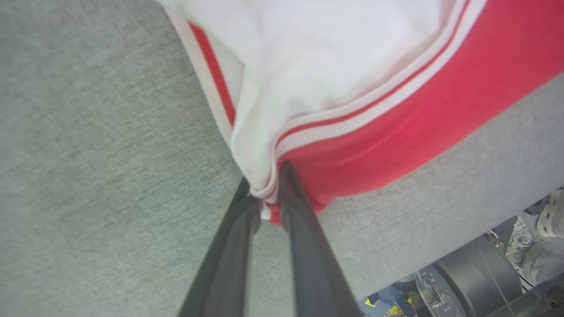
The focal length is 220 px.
Which is the more faraway one, the spot at (416, 231) or the garment at (396, 132)? Answer in JSON. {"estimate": "spot at (416, 231)"}
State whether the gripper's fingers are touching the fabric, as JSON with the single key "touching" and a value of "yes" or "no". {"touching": "yes"}
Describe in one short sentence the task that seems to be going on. A gripper is grasping a piece of fabric, perhaps to fold or move it.
how far is the spot at (324, 112) from the spot at (191, 178) in real life
(in metres) Answer in JSON. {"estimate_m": 0.065}
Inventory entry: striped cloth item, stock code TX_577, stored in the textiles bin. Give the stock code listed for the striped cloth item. TX_577
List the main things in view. Red and white fabric, dark gripper fingers, grey surface, metallic machinery
